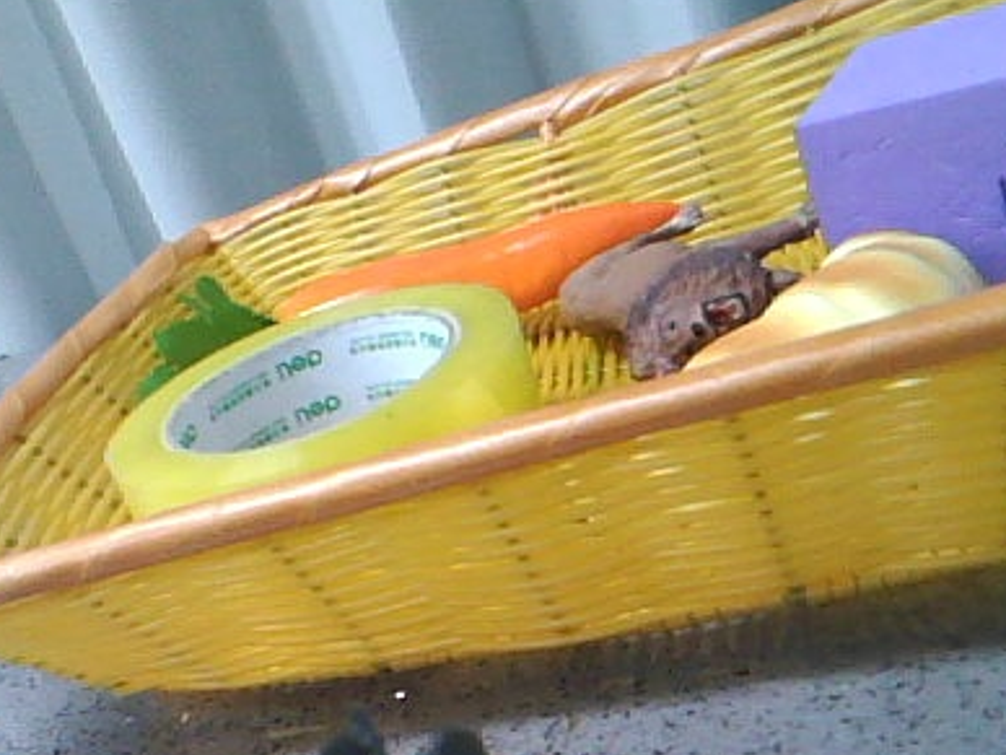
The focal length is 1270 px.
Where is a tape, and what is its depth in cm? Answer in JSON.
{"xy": [320, 395], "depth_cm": 36.9}
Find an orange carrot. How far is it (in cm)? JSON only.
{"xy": [483, 260], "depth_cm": 42.6}
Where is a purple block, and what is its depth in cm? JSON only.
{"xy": [950, 112], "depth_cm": 31.5}
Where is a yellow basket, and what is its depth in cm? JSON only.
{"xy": [639, 507], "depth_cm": 23.0}
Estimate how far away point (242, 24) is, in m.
0.653
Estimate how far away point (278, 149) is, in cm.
68.1
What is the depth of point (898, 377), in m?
0.201
